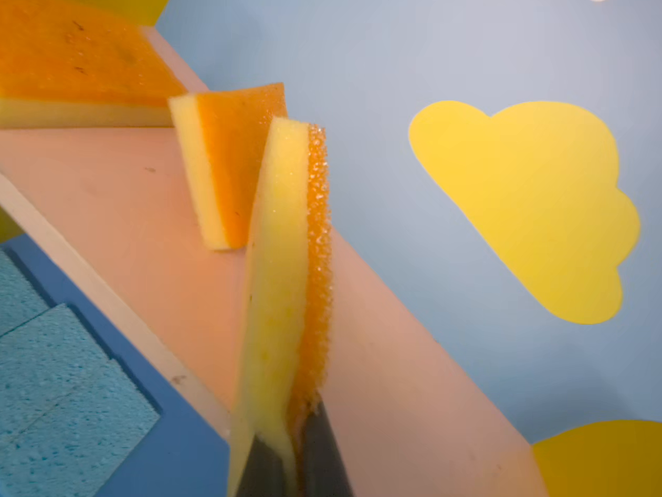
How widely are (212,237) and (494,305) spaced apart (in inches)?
13.39

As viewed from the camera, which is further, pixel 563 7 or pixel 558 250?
pixel 558 250

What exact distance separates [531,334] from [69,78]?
450mm

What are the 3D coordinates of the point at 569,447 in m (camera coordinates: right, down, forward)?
(0.196, 0.154, 0.345)

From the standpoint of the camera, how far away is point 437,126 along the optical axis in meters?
0.356

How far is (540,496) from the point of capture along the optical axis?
12.44 inches

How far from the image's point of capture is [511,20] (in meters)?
0.314

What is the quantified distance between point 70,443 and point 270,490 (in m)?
0.326

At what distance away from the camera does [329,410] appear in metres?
0.183

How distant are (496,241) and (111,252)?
1.174 feet

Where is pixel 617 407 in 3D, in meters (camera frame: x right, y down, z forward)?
(0.289, 0.150, 0.425)

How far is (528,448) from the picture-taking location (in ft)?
1.177

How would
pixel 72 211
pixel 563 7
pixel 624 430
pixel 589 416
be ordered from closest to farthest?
pixel 72 211
pixel 563 7
pixel 624 430
pixel 589 416

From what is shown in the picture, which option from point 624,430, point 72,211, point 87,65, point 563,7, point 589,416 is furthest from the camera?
point 589,416

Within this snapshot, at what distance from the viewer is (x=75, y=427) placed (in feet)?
0.975

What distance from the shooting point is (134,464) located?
33.1cm

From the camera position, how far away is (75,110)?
5.35 inches

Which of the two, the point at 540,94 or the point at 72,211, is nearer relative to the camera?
the point at 72,211

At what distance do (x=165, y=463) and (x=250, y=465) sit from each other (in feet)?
1.170

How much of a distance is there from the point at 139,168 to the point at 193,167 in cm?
4.2

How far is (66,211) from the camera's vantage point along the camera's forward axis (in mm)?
122

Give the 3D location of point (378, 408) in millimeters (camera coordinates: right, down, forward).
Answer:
(25, 84, 216)

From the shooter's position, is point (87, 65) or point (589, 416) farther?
point (589, 416)
